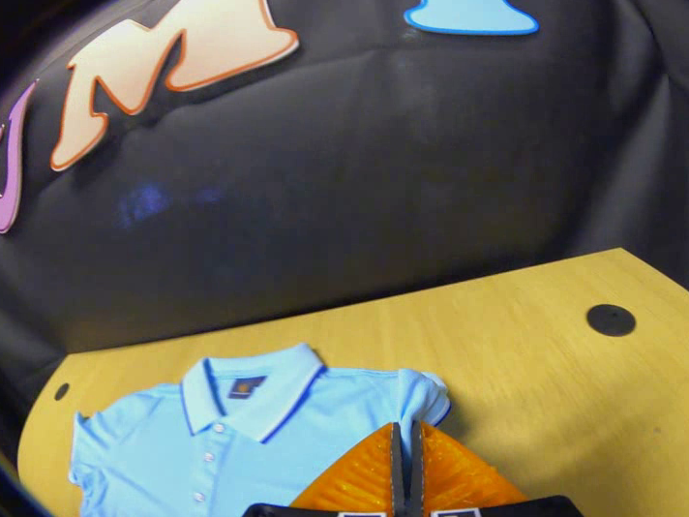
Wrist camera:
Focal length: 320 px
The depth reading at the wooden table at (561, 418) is 6.0 in.
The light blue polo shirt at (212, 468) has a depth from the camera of 7.2 in.
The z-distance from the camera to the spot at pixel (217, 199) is 12.6 in.
